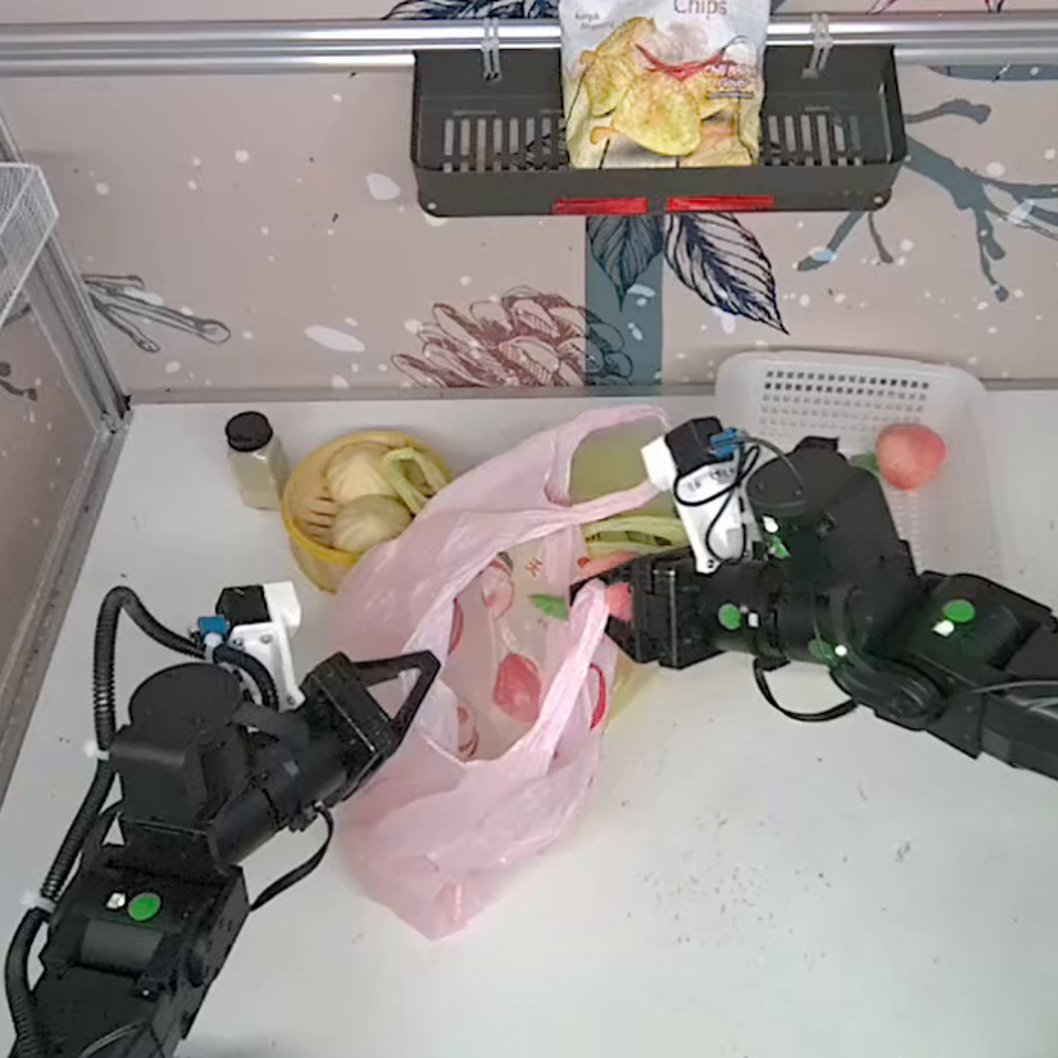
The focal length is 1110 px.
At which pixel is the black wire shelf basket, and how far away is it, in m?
(489, 129), 0.958 m
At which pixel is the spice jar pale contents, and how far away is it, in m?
(255, 455), 1.072 m
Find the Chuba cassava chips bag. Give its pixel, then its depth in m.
(666, 51), 0.870 m
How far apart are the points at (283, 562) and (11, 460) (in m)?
0.29
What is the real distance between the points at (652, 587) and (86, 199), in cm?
75.6
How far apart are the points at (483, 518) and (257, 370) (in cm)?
50.0
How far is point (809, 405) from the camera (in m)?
1.15
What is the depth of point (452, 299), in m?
1.20
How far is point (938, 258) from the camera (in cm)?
118.1
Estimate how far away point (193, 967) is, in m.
0.56
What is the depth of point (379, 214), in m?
1.12
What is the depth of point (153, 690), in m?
0.59
